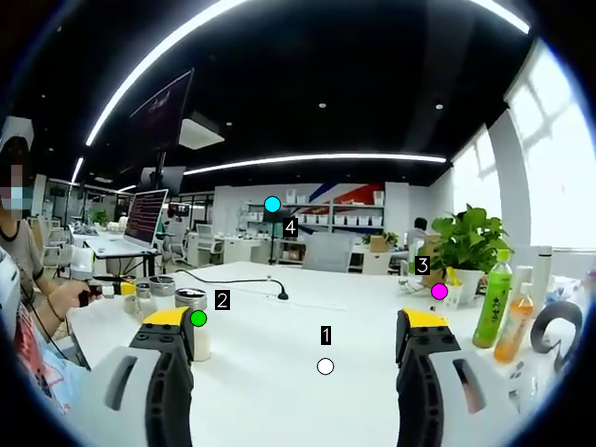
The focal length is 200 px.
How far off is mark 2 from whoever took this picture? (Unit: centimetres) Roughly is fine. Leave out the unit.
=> 25
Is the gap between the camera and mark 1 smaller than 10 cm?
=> nope
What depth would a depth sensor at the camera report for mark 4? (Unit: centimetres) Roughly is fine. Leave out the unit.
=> 561
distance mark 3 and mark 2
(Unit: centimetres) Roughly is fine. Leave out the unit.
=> 89
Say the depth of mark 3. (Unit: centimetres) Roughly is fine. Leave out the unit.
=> 65
